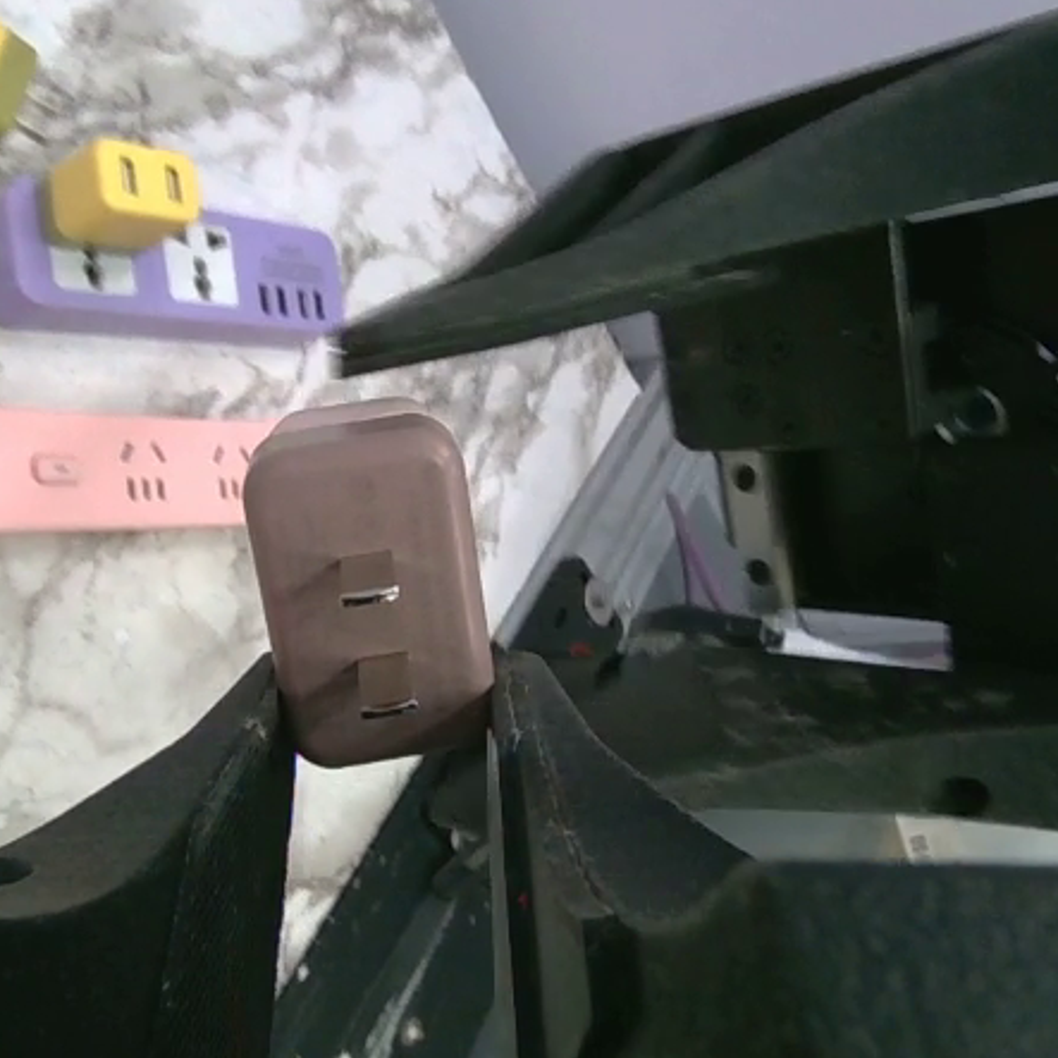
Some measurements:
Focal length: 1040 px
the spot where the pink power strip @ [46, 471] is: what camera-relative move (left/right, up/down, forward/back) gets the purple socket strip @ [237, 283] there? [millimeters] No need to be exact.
Left 54mm; down 86mm; back 72mm
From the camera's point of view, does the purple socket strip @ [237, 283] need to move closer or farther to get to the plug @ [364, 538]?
Closer
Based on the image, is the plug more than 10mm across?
Yep
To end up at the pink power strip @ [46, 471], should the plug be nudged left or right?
Left
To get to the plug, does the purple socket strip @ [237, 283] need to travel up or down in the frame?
Down
